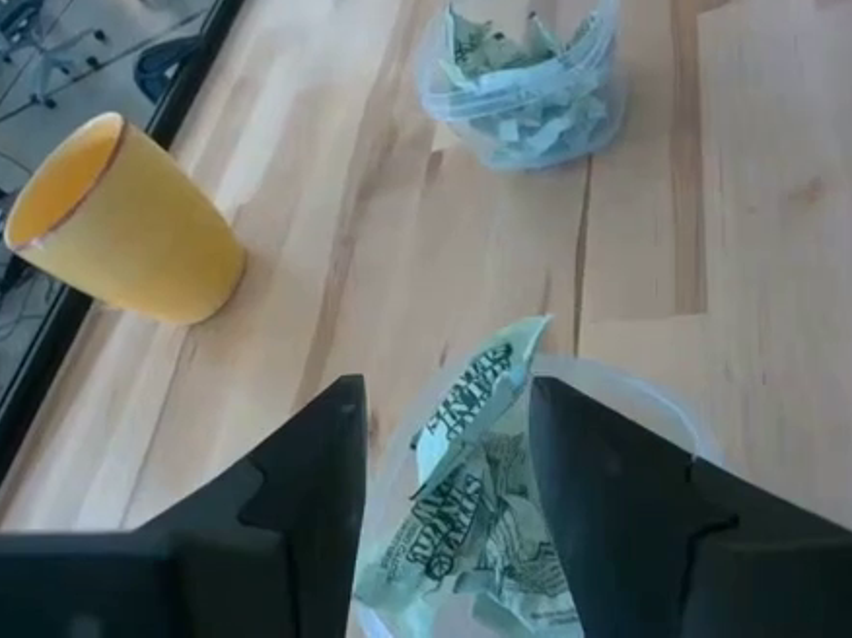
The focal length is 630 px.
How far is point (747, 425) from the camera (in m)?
0.185
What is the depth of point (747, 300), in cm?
20.4
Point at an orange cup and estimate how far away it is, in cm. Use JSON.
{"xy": [117, 226], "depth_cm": 29.7}
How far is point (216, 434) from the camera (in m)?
0.308
